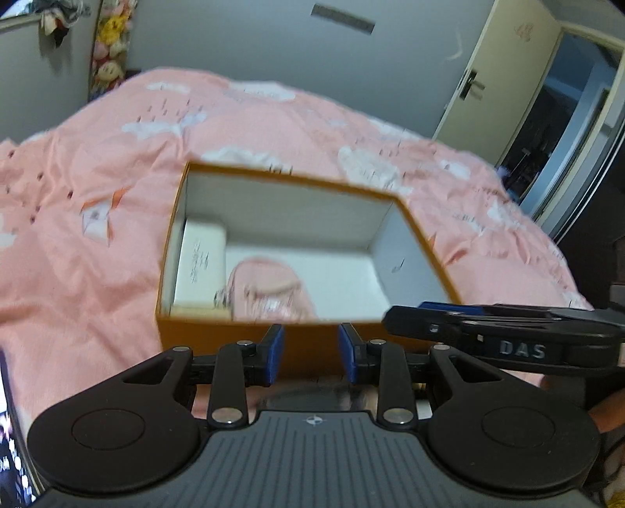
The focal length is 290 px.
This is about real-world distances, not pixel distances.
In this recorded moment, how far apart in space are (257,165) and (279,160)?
0.043 metres

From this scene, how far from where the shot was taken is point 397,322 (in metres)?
0.178

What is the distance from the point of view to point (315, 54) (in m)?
1.563

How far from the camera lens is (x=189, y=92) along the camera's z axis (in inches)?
30.77

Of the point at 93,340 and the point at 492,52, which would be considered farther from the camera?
the point at 492,52

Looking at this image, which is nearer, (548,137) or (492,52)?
(492,52)

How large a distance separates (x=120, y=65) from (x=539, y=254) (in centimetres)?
238.8

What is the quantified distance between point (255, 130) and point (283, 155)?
0.291 feet

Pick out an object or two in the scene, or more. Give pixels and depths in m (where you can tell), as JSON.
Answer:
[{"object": "open orange box", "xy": [233, 337]}, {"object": "pink cloud-print bedspread", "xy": [98, 195], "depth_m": 0.344}, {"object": "door", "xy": [488, 78], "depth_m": 1.574}, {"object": "white flat box", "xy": [199, 266], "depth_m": 0.316}]

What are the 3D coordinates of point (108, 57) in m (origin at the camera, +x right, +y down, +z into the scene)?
(-1.318, -1.302, 1.171)

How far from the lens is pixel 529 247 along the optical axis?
1.981 ft

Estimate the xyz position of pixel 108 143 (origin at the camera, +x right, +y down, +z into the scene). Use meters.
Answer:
(-0.387, -0.219, 0.419)

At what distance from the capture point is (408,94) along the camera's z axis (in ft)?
5.844

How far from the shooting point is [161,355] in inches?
3.32

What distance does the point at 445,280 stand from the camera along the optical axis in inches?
12.40

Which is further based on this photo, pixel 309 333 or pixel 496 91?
pixel 496 91

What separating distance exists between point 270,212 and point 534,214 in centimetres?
343.3

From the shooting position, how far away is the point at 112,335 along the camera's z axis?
21.3 centimetres
